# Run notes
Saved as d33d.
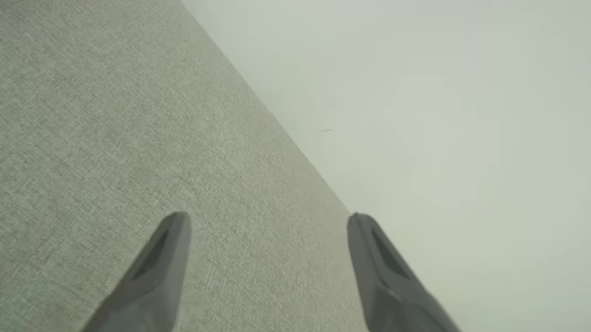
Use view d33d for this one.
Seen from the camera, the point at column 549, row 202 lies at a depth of 777 mm.
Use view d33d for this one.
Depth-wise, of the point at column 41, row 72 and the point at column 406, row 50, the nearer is the point at column 41, row 72.
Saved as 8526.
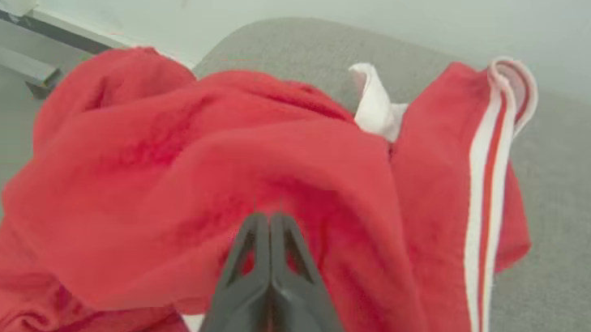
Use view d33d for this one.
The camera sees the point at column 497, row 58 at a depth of 644 mm.
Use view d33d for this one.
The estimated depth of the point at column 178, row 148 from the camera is 251 mm.
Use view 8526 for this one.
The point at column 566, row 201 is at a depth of 248 mm.
